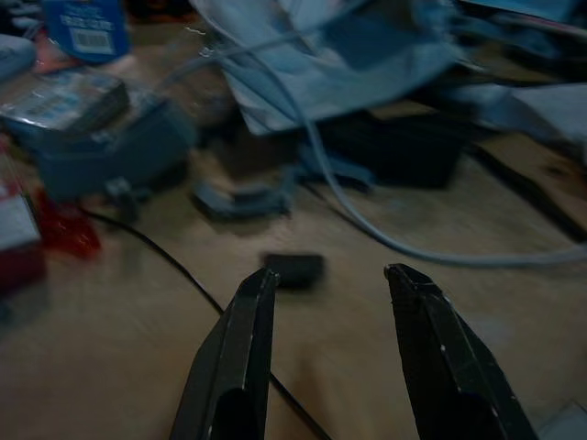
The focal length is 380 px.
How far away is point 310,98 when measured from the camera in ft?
0.728

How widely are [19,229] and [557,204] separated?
27.9cm

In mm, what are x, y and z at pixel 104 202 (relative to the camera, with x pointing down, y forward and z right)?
(-10, 212, -109)

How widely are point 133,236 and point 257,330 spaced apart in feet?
0.479

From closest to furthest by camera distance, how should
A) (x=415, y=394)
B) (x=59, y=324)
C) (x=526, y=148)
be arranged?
(x=415, y=394) → (x=59, y=324) → (x=526, y=148)

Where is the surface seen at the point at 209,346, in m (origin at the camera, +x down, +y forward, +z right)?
(0.026, 0.078, -0.018)

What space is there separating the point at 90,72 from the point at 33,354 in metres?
0.222

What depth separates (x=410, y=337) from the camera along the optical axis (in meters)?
0.090

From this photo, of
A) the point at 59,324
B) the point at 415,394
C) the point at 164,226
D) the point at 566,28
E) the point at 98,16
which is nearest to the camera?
the point at 415,394

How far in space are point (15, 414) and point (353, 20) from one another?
259 millimetres

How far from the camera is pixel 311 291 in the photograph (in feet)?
0.592

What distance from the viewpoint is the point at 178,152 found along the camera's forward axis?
0.213 metres

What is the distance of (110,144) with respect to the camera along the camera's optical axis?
0.656 feet

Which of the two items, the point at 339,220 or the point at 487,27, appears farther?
the point at 487,27

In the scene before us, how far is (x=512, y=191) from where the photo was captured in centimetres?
23.1

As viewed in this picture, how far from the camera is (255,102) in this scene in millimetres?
218

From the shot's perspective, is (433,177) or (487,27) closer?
(433,177)

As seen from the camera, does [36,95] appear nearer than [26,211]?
No

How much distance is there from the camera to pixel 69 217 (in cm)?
20.3

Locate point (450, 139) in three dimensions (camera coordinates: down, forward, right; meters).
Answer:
(-0.046, 0.217, 0.090)

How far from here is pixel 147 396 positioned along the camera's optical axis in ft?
0.483

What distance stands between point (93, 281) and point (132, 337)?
0.132ft

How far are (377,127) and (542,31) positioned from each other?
7.33 inches
